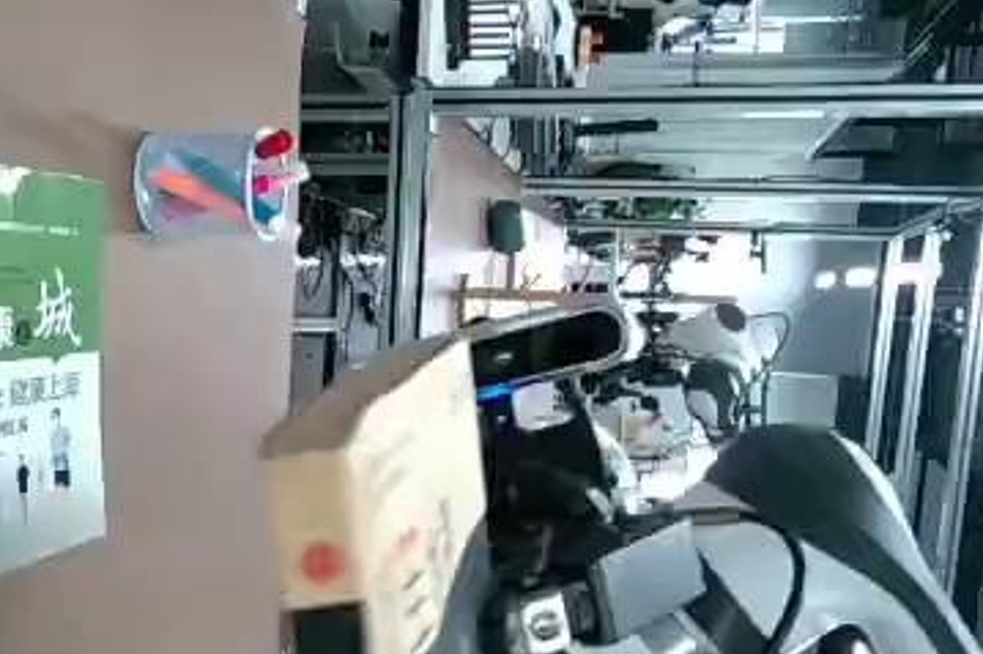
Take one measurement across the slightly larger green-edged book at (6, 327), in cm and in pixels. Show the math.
Actual size ≈ 23.6 cm
Opposite edges: (6, 165), (6, 570)
Apparent size = 570 − 165 = 405 px
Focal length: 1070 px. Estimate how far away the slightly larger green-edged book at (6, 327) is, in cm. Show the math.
Distance = focal length × actual size / apparent size = 1070 × 23.6 / 405 = 62.4 cm
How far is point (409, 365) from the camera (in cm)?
26.6
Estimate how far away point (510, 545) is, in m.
0.443
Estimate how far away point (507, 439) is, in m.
0.455
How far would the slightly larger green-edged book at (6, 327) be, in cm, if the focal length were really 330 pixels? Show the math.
Distance = focal length × actual size / apparent size = 330 × 23.6 / 405 = 19.2 cm
